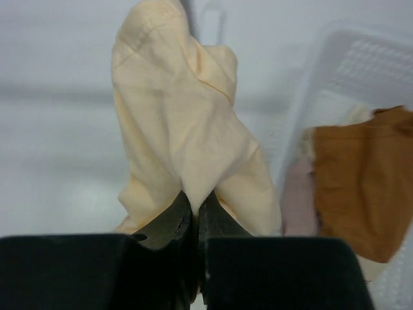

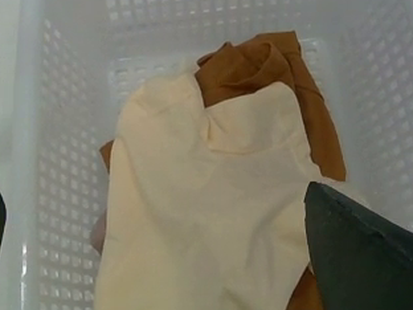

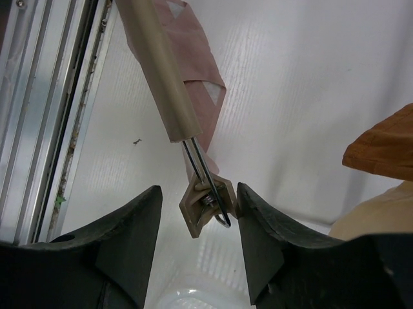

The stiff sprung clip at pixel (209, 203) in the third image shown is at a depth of 5.6 inches.
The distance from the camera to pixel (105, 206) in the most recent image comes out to 14.2 inches.
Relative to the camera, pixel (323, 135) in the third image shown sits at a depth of 14.6 inches.
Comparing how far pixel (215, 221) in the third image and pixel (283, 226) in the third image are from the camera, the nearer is pixel (283, 226) in the third image.
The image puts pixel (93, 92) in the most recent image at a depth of 13.8 inches.
